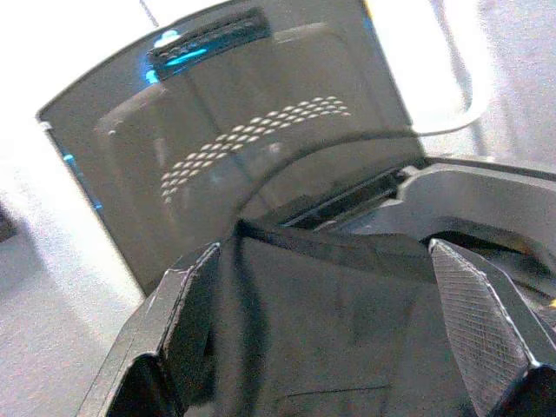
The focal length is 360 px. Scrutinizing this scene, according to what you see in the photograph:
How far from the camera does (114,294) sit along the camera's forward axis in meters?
0.608

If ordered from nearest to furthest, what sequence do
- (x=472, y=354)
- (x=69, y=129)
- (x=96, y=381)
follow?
(x=96, y=381)
(x=472, y=354)
(x=69, y=129)

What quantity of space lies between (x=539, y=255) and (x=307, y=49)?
358 millimetres

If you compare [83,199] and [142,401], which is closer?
[142,401]

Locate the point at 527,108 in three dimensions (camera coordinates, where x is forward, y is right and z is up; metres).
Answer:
(0.712, 0.500, 0.198)

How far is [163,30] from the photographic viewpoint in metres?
0.429

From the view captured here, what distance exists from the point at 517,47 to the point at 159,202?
2.373ft

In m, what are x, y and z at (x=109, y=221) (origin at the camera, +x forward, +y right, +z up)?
(0.440, -0.214, -0.019)

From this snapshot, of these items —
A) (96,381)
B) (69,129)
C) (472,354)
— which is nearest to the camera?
(96,381)

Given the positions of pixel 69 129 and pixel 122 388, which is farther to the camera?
pixel 69 129

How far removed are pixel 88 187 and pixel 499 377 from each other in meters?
0.460

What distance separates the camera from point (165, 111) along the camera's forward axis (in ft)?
1.442

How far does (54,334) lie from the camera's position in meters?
0.543

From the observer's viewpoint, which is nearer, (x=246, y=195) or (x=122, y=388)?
(x=122, y=388)

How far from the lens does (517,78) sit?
0.706m

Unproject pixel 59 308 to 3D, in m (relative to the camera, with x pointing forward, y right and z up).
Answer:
(0.580, -0.364, -0.169)

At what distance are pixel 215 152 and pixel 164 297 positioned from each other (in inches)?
15.65

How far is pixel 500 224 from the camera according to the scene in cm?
38.4

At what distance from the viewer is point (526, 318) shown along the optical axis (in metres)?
0.070

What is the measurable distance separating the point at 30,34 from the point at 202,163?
343mm

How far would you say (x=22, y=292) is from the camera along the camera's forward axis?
519 mm

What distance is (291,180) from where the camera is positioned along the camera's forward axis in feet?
1.598

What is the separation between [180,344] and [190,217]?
40.1 centimetres
